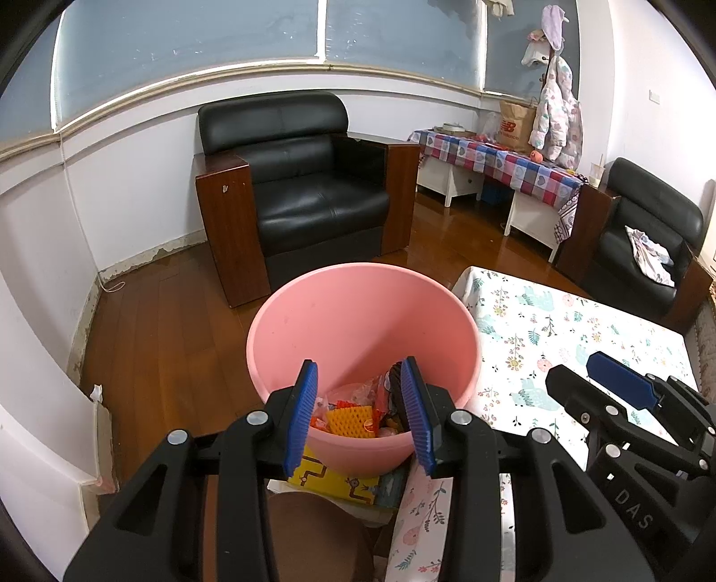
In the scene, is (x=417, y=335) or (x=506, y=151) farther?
(x=506, y=151)

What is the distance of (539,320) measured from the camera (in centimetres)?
31.9

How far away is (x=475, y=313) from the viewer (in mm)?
327

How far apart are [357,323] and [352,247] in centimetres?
83.7

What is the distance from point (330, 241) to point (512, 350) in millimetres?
905

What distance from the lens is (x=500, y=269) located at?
4.310 ft

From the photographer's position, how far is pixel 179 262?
1.311 meters

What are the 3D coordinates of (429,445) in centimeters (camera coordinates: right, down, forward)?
(2.1, 4.4, 7.1)

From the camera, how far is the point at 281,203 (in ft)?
3.231

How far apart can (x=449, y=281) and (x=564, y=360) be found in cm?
96.9

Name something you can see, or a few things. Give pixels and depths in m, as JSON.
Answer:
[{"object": "yellow printed sheet", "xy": [331, 479], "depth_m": 0.343}, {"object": "pink bucket", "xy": [363, 314], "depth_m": 0.374}, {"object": "trash", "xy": [354, 412], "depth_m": 0.341}]

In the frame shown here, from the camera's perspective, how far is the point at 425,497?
196 mm

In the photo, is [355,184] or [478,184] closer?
[355,184]

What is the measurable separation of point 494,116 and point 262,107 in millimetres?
1564

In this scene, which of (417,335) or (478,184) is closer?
(417,335)

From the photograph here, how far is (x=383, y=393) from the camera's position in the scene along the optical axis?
15.86 inches

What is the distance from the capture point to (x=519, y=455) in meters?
0.062

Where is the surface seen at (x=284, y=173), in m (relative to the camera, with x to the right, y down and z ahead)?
(-0.366, -0.598, 1.225)
